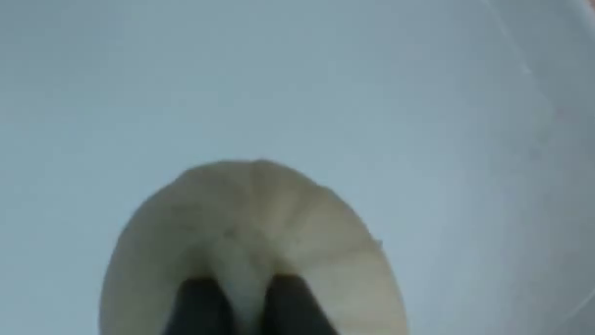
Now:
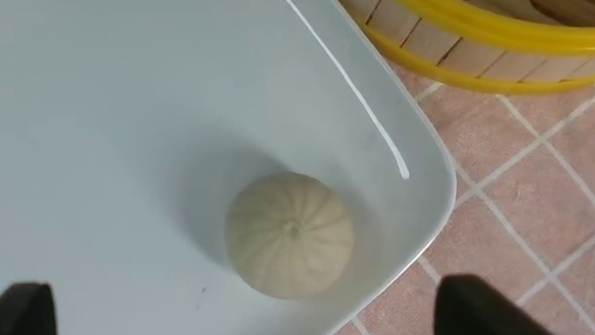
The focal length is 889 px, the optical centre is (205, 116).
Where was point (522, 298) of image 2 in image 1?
out of view
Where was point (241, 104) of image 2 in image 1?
[313, 66]
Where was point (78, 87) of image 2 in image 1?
[47, 36]
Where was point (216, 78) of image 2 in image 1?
[272, 18]
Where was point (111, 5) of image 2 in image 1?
out of view
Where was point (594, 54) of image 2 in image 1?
out of view
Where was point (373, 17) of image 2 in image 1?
out of view
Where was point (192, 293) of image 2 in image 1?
out of view
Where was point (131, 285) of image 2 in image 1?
out of view
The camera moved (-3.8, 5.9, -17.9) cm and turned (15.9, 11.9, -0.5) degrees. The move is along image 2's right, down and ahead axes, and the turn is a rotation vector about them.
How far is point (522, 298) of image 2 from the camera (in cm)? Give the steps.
Match in image 1: out of view, so can't triangulate
Depth ≈ 39.5 cm
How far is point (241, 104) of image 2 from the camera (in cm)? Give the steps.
Match in image 1: (313, 66)
Lens distortion: small
With the camera's turn undone = (313, 66) rotated by (-15.9, -11.9, 0.5) degrees = (126, 317)
Parallax in y = 317 - 104 = 213 px
Pixels from centre = 317 - 116 = 201 px
Depth = (focal length × move down - pixels from centre × move ahead) / parallax = (889 × 5.9 - 201 × (-17.9)) / 213 = (5245.1 - (-3597.9)) / 213 = 8843 / 213 = 41.5 cm
